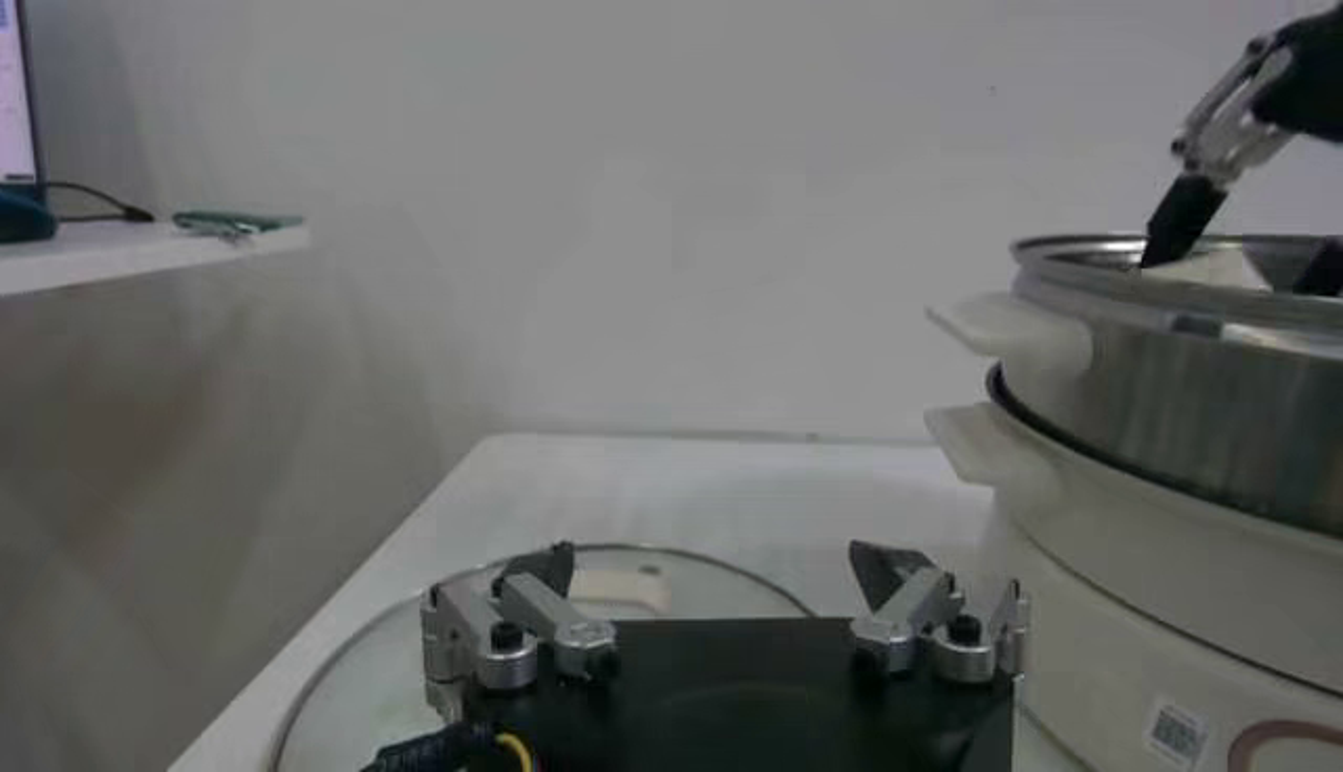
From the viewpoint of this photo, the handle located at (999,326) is 28.8 cm away.
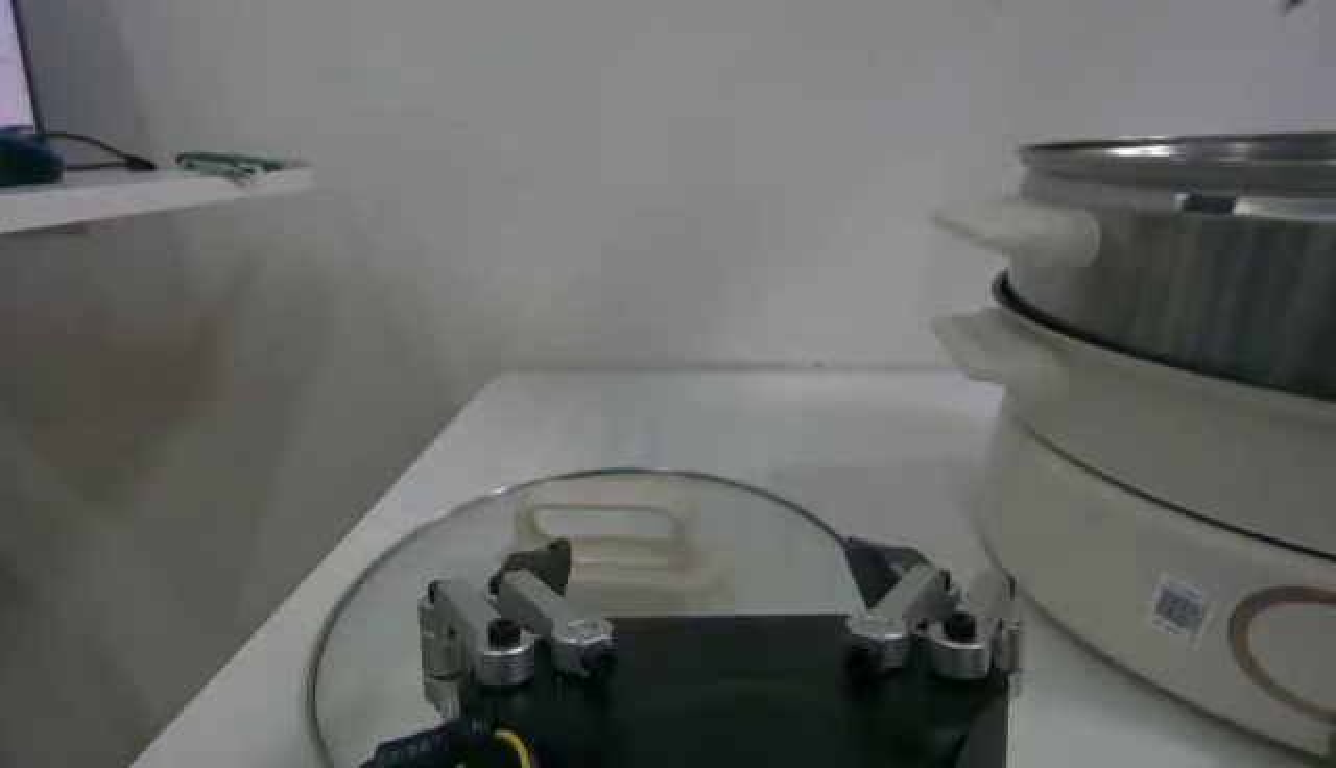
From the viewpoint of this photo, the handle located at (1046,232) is 27.6 cm away.
